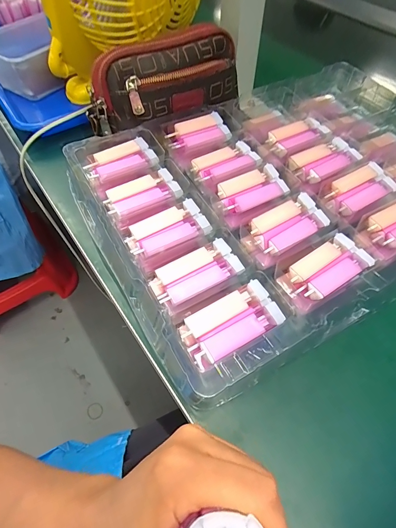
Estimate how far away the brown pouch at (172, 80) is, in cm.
36.3
